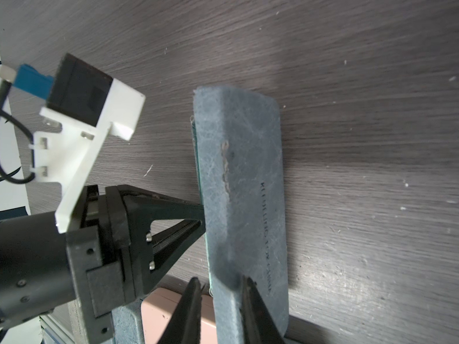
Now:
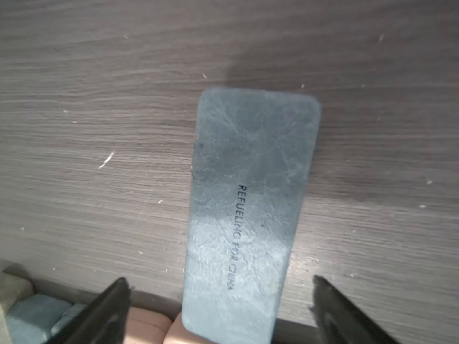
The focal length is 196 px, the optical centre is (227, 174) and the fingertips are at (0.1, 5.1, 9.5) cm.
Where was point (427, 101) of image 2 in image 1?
[392, 111]
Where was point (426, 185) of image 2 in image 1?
[404, 188]
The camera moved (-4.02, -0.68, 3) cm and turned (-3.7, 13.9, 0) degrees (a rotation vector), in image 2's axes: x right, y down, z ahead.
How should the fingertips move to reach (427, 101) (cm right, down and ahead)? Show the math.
Match in image 1: (392, 111)
Lens distortion: small
With the camera's turn undone = (392, 111) rotated by (3.7, -13.9, 0) degrees = (326, 107)
Disparity in x = 326 - 427 = -101 px
Pixels from centre = 326 - 227 = 99 px
Depth = (focal length * move right - pixels from centre * move ahead) / disparity = (196 * (-4.02) - 99 * 3) / (-101) = (-787.92 - 297) / (-101) = -1084.92 / (-101) = 10.7 cm
Right of the camera: about 11.0 cm
Down from the camera: about -3.8 cm
From the fingertips = (right, down, depth) - fingertips = (11.0, -3.8, 10.7) - (0.1, 5.1, 9.5) = (10.9, -8.9, 1.2) cm
Between the fingers? no
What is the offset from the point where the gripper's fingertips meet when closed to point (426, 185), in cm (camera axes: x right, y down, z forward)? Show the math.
Match in image 1: (404, 188)
Lens distortion: small
With the camera's turn undone = (404, 188) rotated by (3.7, -13.9, 0) degrees = (332, 174)
Disparity in x = 332 - 426 = -94 px
Pixels from centre = 332 - 227 = 105 px
Depth = (focal length * move right - pixels from centre * move ahead) / disparity = (196 * (-4.02) - 105 * 3) / (-94) = (-787.92 - 315) / (-94) = -1102.92 / (-94) = 11.7 cm
Right of the camera = (x - centre x) * depth / focal length = (426 - 227) * 11.7 / 196 = 11.9 cm
Down from the camera = (y - centre y) * depth / focal length = (185 - 174) * 11.7 / 196 = 0.7 cm
From the fingertips = (right, down, depth) - fingertips = (11.9, 0.7, 11.7) - (0.1, 5.1, 9.5) = (11.8, -4.4, 2.2) cm
Between the fingers? no
